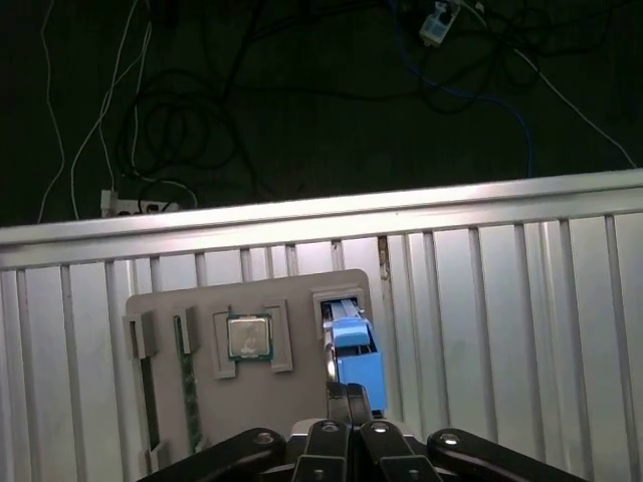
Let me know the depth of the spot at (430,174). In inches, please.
46.7 inches
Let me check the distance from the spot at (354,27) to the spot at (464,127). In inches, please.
17.6 inches
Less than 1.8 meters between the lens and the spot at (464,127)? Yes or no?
Yes
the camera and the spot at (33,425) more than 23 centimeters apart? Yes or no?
Yes
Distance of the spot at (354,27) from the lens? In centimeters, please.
118.9 centimeters
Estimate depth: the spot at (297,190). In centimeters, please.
118.6 centimeters
